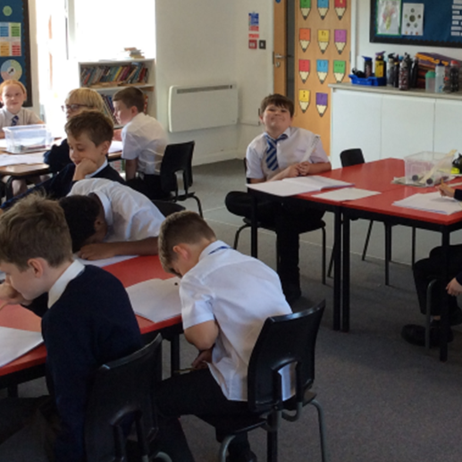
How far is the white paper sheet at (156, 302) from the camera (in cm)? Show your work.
Endpoints: (129, 300), (180, 300)
Physical size: about 16.9 cm
Size in pixels = 180 - 129 = 51 px
Focal length: about 830 px
Depth = focal length * physical size / size in pixels = 830 * 16.9 / 51 = 275.0 cm
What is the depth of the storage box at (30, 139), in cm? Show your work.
Endpoints: (5, 140), (51, 135)
Physical size: about 31.2 cm
Size in pixels = sqrt((51 - 5)^2 + (140 - 135)^2) = 46 px
Depth = focal length * physical size / size in pixels = 830 * 31.2 / 46 = 563.0 cm
